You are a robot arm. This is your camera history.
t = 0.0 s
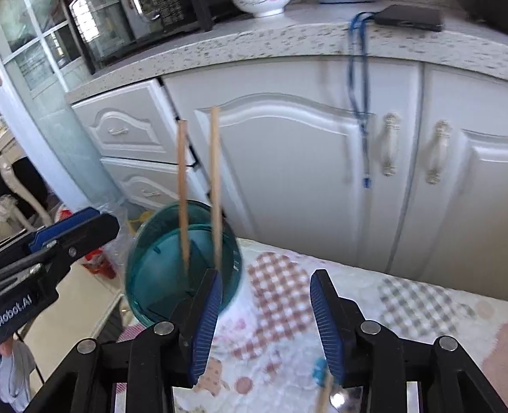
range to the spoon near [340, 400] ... 8 in
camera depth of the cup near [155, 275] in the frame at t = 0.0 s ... 10 in
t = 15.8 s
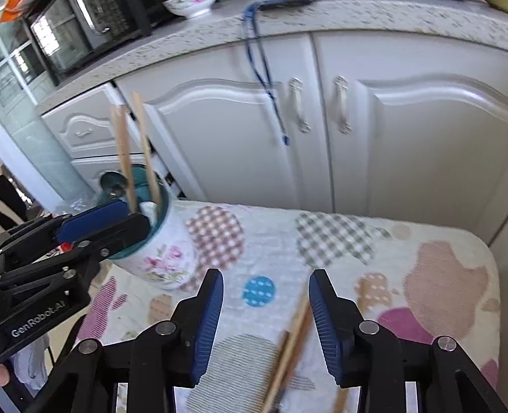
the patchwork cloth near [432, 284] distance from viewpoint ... 10 in
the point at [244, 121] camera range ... 19 in
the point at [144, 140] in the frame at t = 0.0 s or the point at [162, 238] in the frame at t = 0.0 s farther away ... the point at [144, 140] in the frame at t = 0.0 s
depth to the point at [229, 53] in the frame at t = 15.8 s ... 15 in
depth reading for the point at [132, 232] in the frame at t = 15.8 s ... 6 in
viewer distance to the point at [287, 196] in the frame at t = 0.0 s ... 21 in
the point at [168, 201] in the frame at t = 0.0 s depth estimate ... 29 in
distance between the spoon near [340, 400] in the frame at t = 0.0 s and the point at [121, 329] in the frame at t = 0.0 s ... 38 in
